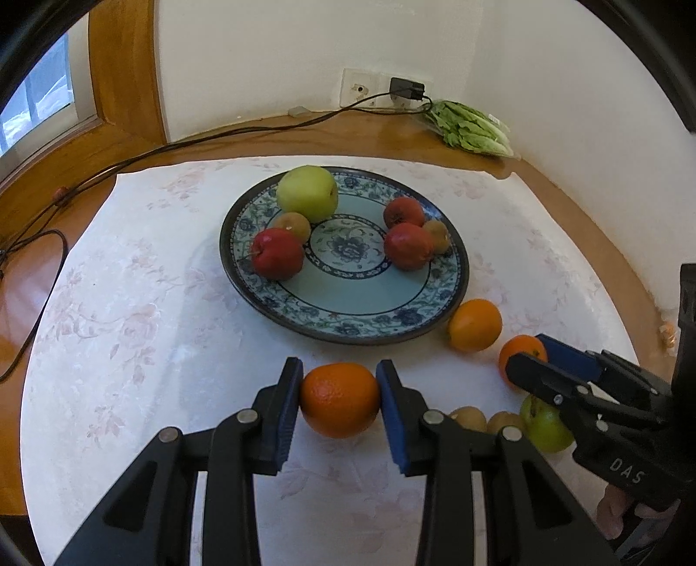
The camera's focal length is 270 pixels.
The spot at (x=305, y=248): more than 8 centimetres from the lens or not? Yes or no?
yes
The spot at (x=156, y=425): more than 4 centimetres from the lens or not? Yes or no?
yes
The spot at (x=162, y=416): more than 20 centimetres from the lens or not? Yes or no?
no
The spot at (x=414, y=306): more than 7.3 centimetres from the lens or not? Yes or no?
yes
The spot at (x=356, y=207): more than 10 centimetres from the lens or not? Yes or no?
yes
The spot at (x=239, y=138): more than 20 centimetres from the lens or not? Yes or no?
yes
